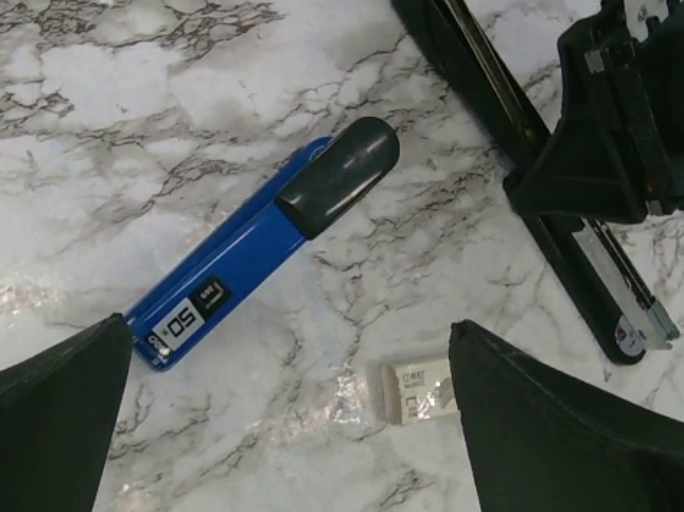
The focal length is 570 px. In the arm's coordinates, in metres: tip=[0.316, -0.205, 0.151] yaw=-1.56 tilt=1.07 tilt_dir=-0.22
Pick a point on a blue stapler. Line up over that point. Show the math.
Blue stapler: pixel (331, 172)
Spot straight below the gripper: (207, 340)
Gap right in the image ≈ 0.046 m
Gap up in the image ≈ 0.071 m
Image right, in the arm's axes = (cos(yaw), sin(yaw)) = (cos(-1.56), sin(-1.56)) = (0.011, -1.000)
Image up, in the arm's axes = (-sin(yaw), cos(yaw)) = (1.000, 0.011)
Move = gap right × image right + gap up × image up = 0.046 × (0.011, -1.000) + 0.071 × (1.000, 0.011) = (0.072, -0.045) m
Target = tip + move = (0.316, -0.205) + (0.072, -0.045) = (0.388, -0.250) m
Distance to move = √(0.072² + (-0.045)²) = 0.085 m
Lined up already (within 0.02 m)? 0.085 ≥ 0.02, so no
